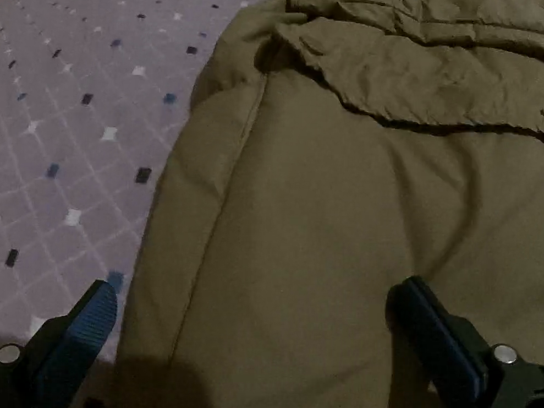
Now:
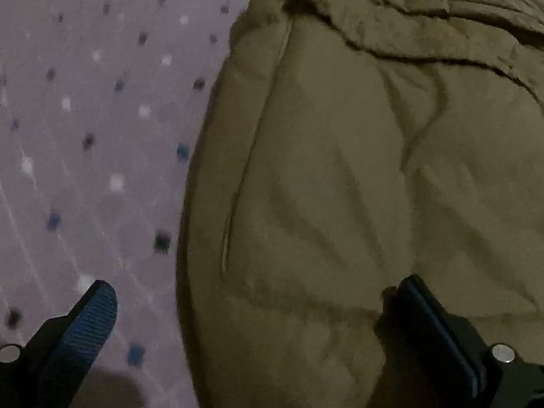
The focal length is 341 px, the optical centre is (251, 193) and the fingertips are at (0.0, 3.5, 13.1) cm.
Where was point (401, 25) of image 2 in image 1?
[418, 62]
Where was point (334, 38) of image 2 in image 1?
[326, 102]
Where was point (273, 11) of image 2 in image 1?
[240, 64]
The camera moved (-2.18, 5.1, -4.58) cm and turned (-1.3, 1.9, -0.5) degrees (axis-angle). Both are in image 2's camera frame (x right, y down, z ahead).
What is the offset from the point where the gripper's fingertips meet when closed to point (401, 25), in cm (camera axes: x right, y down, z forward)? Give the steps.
In image 1: (418, 62)
Lens distortion: too large to triangulate
Depth by eye ≈ 22.7 cm
Right of the camera ≈ 11.9 cm
Down from the camera ≈ -13.3 cm
From the fingertips = (right, down, depth) - fingertips = (11.9, -13.3, 22.7) - (0.0, 3.5, 13.1) = (11.9, -16.8, 9.6) cm
Is that point where the fingertips would close? no
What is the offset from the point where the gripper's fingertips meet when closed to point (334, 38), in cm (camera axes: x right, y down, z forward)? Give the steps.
In image 1: (326, 102)
Lens distortion: too large to triangulate
Depth by eye ≈ 19.6 cm
Right of the camera ≈ 5.3 cm
Down from the camera ≈ -9.8 cm
From the fingertips = (right, down, depth) - fingertips = (5.3, -9.8, 19.6) - (0.0, 3.5, 13.1) = (5.3, -13.3, 6.5) cm
Is that point where the fingertips would close? no
